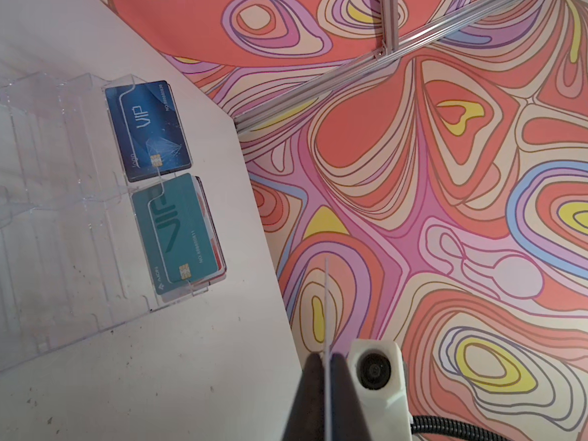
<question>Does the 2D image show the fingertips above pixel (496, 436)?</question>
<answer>yes</answer>
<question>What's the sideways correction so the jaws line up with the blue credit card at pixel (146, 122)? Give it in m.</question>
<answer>0.164 meters left</answer>
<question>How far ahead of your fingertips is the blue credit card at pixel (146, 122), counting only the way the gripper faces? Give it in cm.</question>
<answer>approximately 24.7 centimeters</answer>
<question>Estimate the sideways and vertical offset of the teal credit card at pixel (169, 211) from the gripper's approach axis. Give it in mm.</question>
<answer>132 millimeters left, 63 millimeters down</answer>
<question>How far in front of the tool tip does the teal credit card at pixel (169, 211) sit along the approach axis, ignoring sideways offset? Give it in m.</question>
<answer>approximately 0.192 meters</answer>
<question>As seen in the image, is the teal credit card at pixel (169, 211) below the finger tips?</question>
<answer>no</answer>
